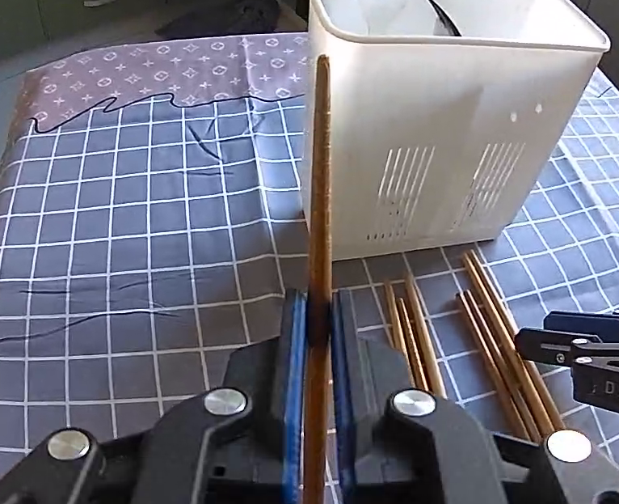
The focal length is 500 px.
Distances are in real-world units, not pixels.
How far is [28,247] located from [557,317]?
0.338m

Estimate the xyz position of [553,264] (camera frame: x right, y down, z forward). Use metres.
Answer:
(0.167, 0.012, 0.314)

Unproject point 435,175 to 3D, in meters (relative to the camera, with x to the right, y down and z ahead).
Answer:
(0.065, -0.039, 0.250)

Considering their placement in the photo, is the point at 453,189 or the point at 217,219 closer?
the point at 453,189

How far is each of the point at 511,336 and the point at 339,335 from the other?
0.691ft

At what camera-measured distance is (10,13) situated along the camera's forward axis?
1.322 m

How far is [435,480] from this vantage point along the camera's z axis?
0.067m

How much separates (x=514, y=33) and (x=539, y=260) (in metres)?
0.154

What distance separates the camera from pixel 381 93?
0.197m

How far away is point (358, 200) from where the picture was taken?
25.7cm

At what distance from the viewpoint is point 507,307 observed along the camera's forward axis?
294 mm

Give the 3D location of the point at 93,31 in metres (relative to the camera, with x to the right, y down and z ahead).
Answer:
(-0.805, -0.787, 1.575)

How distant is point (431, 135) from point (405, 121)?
0.019 meters

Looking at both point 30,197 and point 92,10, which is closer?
point 30,197

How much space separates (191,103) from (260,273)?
0.172 metres

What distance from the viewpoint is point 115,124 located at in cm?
36.8

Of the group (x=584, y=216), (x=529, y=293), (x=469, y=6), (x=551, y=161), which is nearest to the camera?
(x=469, y=6)

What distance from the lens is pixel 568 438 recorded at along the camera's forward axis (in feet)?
0.232

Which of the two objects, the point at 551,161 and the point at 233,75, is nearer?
the point at 551,161

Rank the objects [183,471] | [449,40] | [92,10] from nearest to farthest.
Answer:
[183,471]
[449,40]
[92,10]

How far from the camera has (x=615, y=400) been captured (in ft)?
0.565

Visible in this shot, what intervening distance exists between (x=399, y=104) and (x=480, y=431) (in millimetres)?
159

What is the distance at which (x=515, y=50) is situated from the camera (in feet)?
0.609
